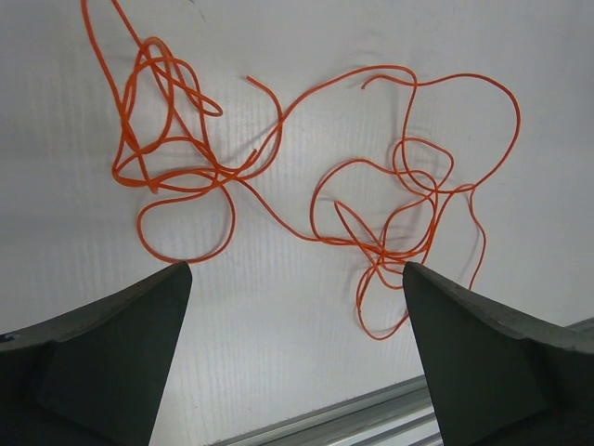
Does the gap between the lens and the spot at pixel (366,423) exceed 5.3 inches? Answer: Yes.
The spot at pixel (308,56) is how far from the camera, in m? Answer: 0.205 meters.
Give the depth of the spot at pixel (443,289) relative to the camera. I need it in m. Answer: 0.110 meters.
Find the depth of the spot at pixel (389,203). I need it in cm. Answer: 25.8 centimeters.
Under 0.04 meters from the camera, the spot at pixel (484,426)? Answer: No.
